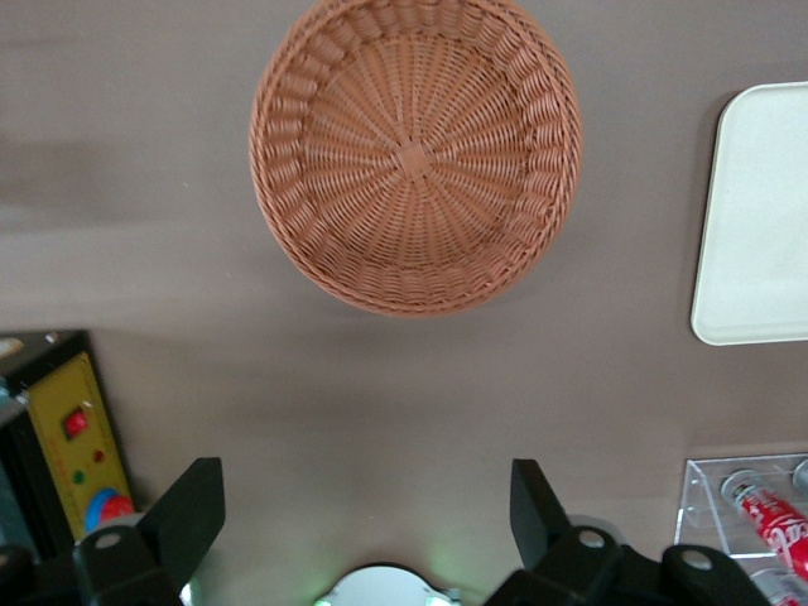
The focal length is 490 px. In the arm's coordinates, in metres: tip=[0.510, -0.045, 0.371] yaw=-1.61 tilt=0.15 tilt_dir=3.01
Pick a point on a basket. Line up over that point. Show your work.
Basket: at (417, 131)
Where the gripper would land: (397, 254)
Error right in the image ≈ 0.021 m
Error up in the image ≈ 0.118 m
Image right, in the arm's axes = (cos(yaw), sin(yaw)) = (cos(-1.61), sin(-1.61)) = (-0.039, -0.999)
Image up, in the arm's axes = (-sin(yaw), cos(yaw)) = (0.999, -0.039)
Move = error right * image right + error up * image up = 0.021 * (-0.039, -0.999) + 0.118 * (0.999, -0.039) = (0.117, -0.026) m
Target = tip + move = (0.510, -0.045) + (0.117, -0.026) = (0.627, -0.071) m
Distance to move = sqrt(0.117^2 + (-0.026)^2) = 0.120 m
Lined up before moving (within 0.02 m)? 0.120 >= 0.02, so no
